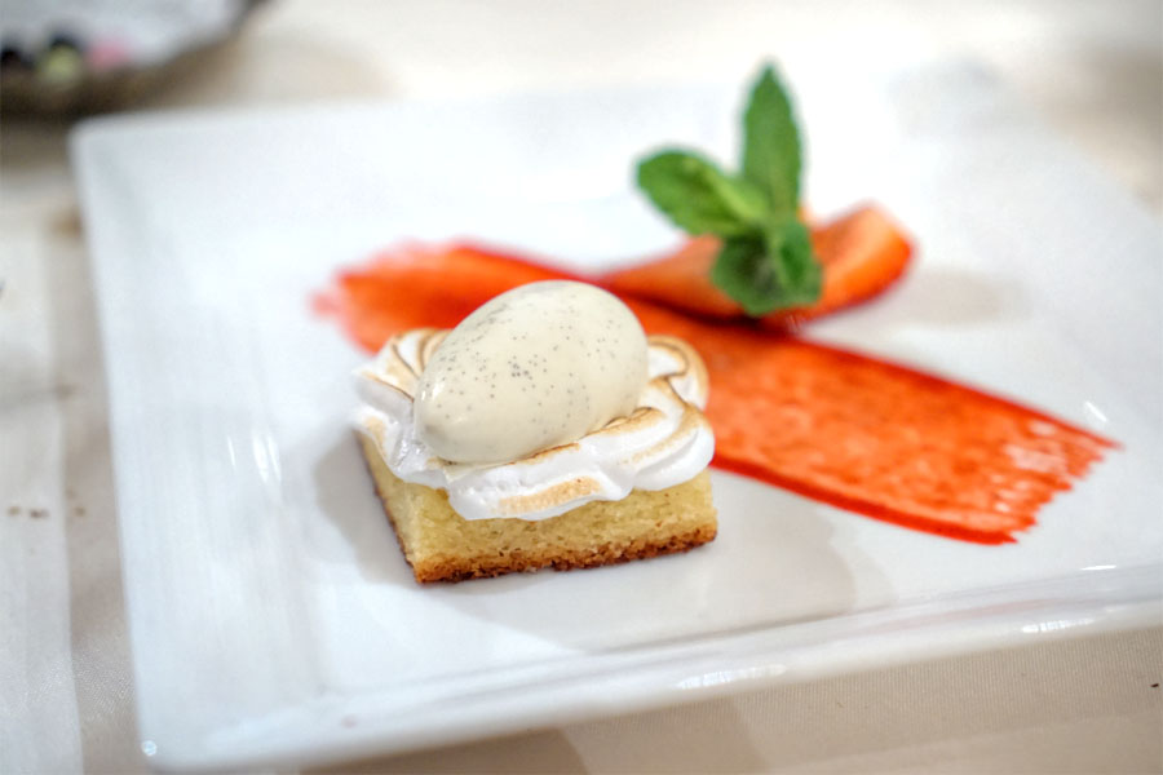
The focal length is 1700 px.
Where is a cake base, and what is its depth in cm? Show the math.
Location: (540, 537)
Endpoints: (393, 527), (716, 530)
Size in the image = sqrt((716 - 393)^2 + (530 - 527)^2) = 323 px
True size: about 5.5 cm
Distance = focal length * true size / size in the image = 1700 * 5.5 / 323 = 28.9 cm
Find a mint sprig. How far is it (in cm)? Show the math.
Location: (746, 206)
Endpoints: (751, 89), (772, 309)
Size in the image = sqrt((772 - 751)^2 + (309 - 89)^2) = 221 px
True size: about 4.6 cm
Distance = focal length * true size / size in the image = 1700 * 4.6 / 221 = 35.4 cm
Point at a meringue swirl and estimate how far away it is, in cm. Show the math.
Location: (551, 470)
Endpoints: (357, 429), (713, 442)
Size in the image = sqrt((713 - 357)^2 + (442 - 429)^2) = 356 px
True size: about 6.0 cm
Distance = focal length * true size / size in the image = 1700 * 6.0 / 356 = 28.7 cm
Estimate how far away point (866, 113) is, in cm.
42.1
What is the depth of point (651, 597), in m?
0.284
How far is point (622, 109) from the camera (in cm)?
42.0
